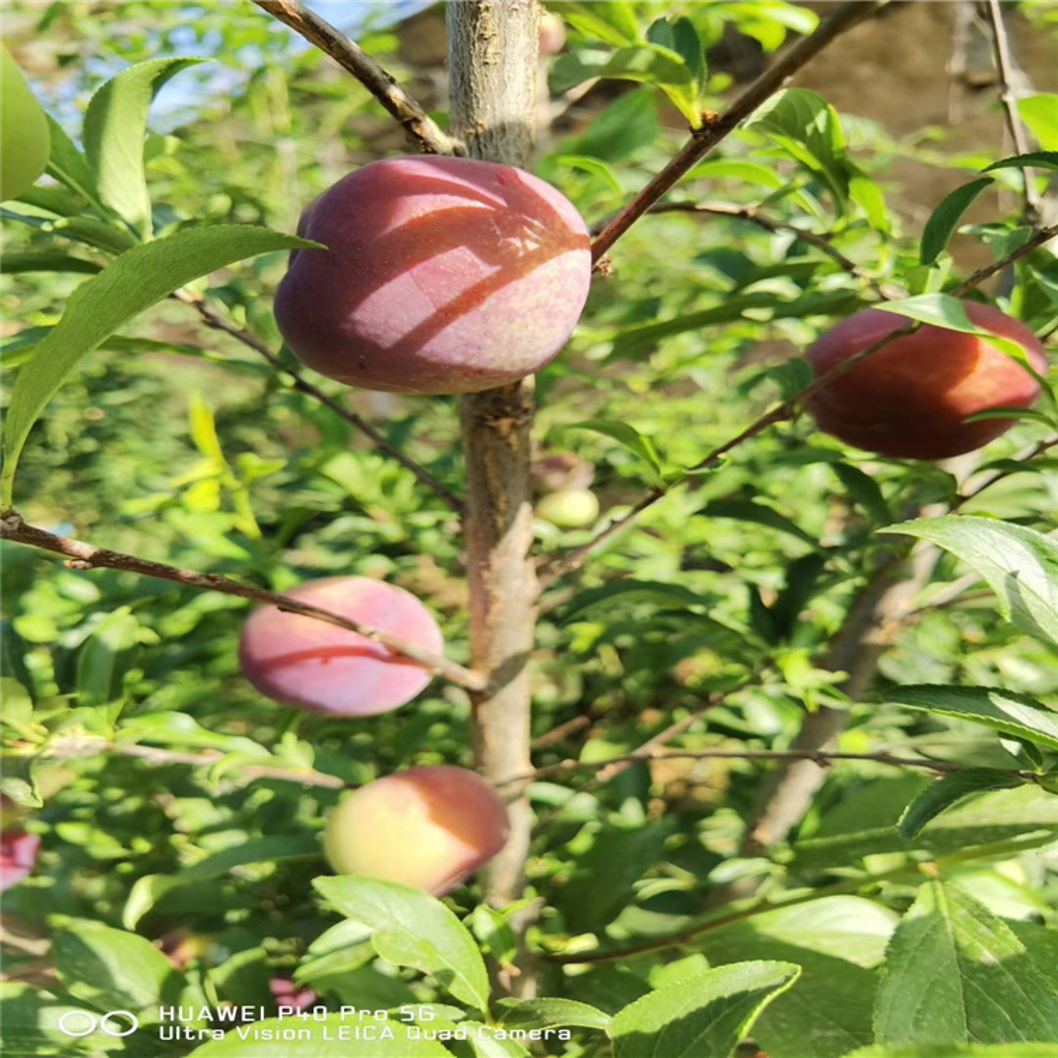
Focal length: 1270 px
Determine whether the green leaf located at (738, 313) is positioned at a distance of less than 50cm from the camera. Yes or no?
Yes.
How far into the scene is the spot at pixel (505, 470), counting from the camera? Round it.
25cm.
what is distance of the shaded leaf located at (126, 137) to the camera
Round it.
24cm.
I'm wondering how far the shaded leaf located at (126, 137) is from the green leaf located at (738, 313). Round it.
14cm.
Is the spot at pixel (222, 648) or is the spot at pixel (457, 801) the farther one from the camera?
The spot at pixel (222, 648).
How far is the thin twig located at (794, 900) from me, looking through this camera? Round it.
26cm.
